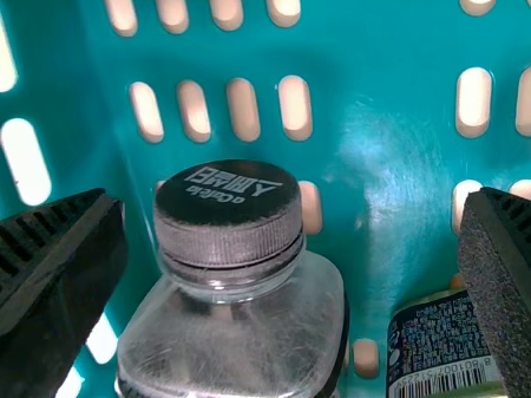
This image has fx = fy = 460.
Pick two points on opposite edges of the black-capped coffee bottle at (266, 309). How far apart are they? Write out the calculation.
Physical size ~ 5.9 cm
Edges: (149, 291), (347, 322)
Apparent size = sqrt((347 - 149)**2 + (322 - 291)**2) = 200 px
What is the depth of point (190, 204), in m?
0.12
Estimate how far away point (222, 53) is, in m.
0.14
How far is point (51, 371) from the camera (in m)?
0.08
